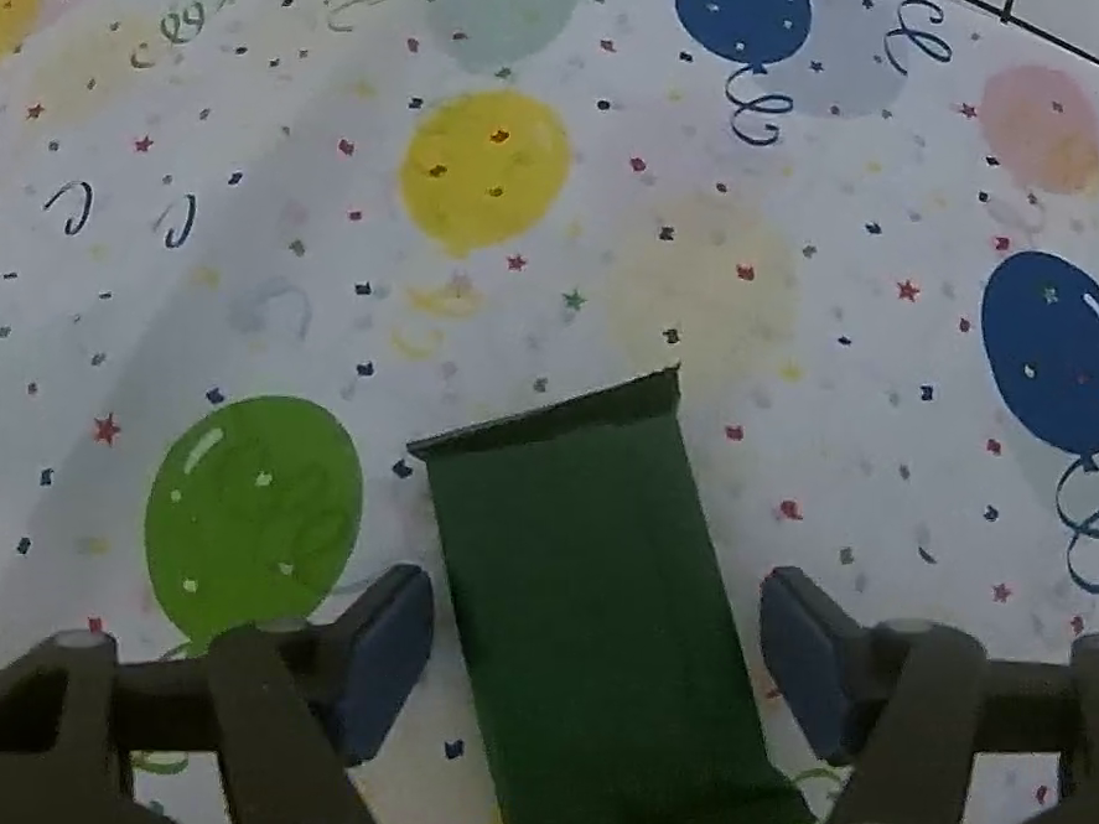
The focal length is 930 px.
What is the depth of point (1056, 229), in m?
0.217
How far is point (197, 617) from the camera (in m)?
0.158
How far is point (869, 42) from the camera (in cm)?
23.8
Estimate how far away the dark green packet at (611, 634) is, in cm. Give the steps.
Physical size: about 4.7 cm
Opposite edges: (469, 676), (728, 600)
Size in the image = sqrt((728 - 469)^2 + (676 - 600)^2) = 270 px
Depth = focal length * physical size / size in the image = 930 * 4.7 / 270 = 16.2 cm
